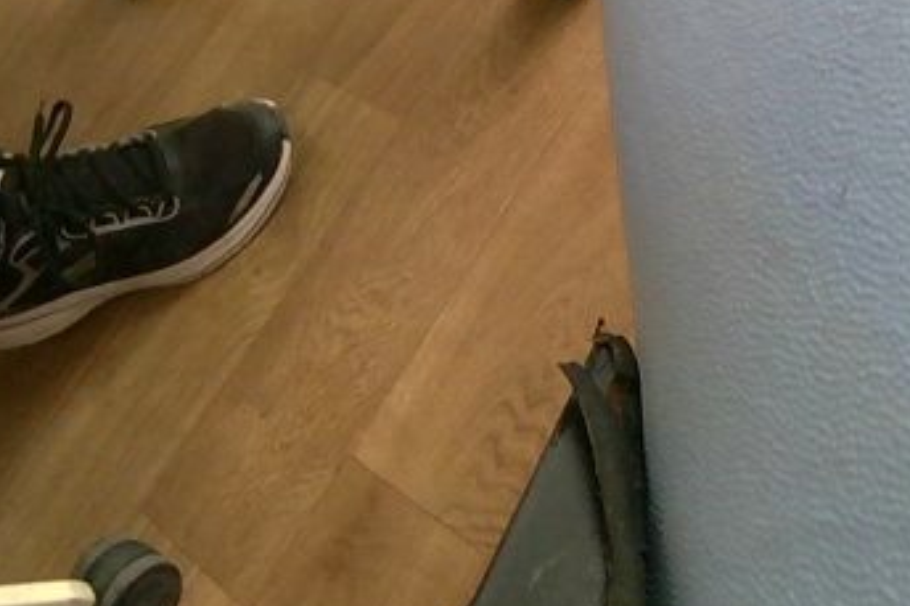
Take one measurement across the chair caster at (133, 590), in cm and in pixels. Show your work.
Physical size ≈ 5.1 cm
Edge pixels: (93, 590), (181, 590)
Apparent size = 181 - 93 = 88 px
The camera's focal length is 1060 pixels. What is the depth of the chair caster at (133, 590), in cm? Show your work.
Depth = focal length × physical size / apparent size = 1060 × 5.1 / 88 = 61.4 cm
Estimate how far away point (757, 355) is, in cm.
6.8
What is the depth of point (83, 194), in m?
0.68
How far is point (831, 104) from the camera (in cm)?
6.4
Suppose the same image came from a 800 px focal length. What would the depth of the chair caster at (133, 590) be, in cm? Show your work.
Depth = focal length × physical size / apparent size = 800 × 5.1 / 88 = 46.4 cm
